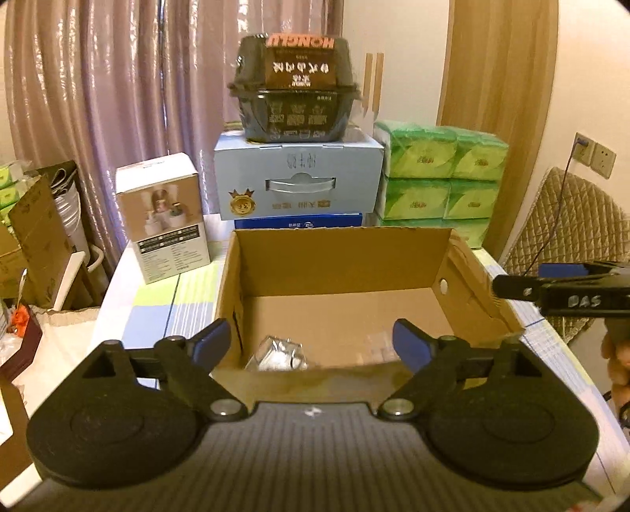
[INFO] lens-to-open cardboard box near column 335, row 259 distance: 43.0 cm
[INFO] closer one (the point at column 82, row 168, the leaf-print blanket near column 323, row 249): Leaf-print blanket not found
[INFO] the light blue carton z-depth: 45.3 cm
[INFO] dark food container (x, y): column 295, row 86
